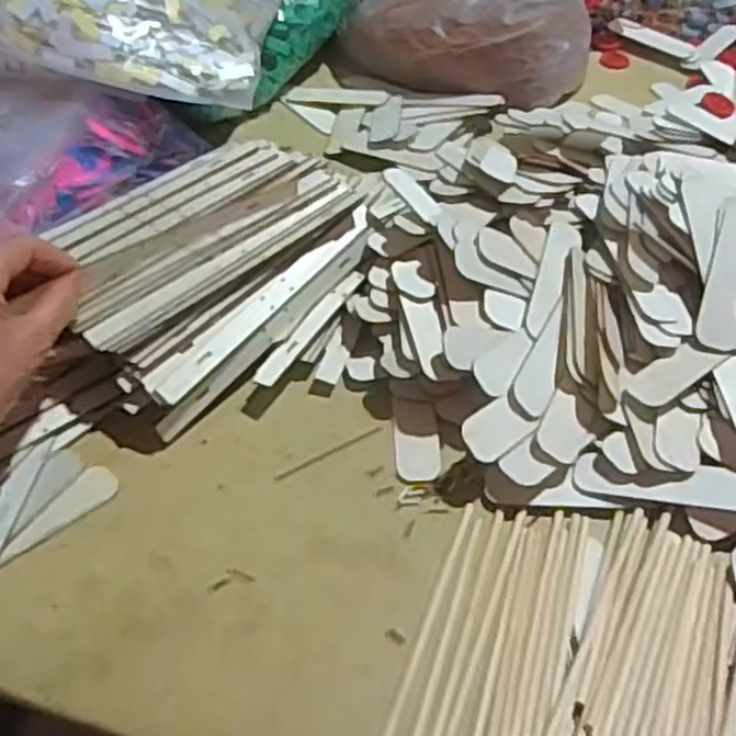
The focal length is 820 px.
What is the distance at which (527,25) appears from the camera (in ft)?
2.355

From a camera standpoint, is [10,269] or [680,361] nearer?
[10,269]

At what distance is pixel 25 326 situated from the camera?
0.449 metres

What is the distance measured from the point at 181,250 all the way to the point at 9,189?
0.152m

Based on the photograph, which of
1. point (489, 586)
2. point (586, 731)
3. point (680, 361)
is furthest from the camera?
point (680, 361)

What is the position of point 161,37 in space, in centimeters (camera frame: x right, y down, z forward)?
(-16.1, -25.8, 62.3)

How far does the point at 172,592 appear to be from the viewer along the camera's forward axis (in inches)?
18.29

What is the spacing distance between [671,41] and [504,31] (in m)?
0.242

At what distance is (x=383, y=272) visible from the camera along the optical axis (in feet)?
1.850

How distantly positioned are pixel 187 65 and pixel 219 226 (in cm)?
17.4

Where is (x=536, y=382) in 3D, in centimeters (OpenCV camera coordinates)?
(10.4, 0.7, 50.8)

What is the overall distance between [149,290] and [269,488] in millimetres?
142

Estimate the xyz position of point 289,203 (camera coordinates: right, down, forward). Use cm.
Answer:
(-5.3, -11.3, 55.6)

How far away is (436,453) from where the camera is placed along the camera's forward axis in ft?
1.691

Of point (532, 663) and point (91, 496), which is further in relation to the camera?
point (91, 496)

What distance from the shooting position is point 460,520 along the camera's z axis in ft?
1.596

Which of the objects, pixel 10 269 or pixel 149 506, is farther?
pixel 149 506

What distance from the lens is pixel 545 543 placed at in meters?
0.473

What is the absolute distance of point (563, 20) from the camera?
75.0 centimetres

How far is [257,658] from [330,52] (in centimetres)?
60.4

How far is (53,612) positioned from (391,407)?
0.708 ft

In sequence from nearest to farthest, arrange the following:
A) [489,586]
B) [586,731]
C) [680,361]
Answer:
[586,731]
[489,586]
[680,361]

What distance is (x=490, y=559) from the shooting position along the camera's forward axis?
1.538 ft
